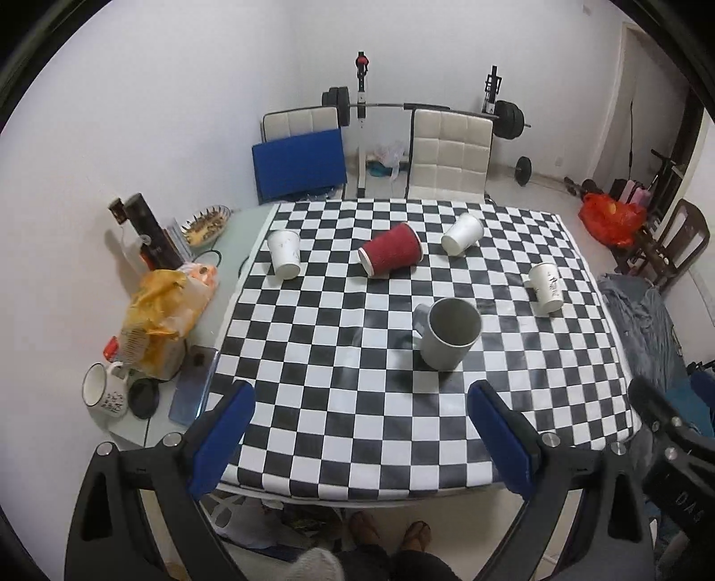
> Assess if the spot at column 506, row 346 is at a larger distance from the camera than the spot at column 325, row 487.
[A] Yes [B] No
A
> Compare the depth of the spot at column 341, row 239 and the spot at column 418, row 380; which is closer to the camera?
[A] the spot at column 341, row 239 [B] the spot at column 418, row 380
B
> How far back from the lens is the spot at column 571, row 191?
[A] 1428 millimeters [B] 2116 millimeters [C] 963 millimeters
B
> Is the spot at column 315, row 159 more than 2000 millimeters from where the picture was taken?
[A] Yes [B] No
B
